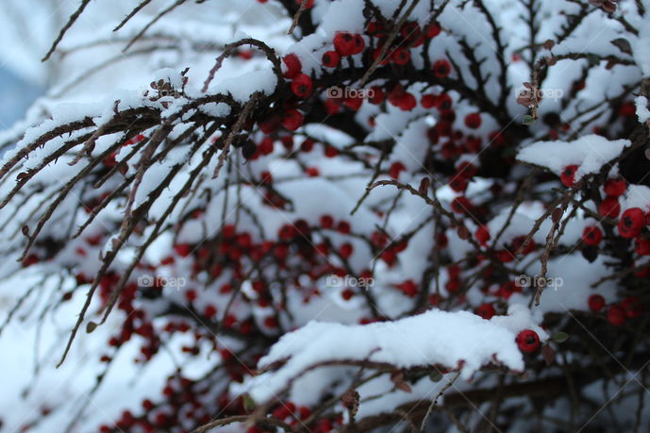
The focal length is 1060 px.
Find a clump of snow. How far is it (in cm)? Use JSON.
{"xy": [397, 345], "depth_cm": 26.5}
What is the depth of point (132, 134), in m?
0.27
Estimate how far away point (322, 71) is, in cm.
31.2
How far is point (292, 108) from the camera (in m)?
0.31
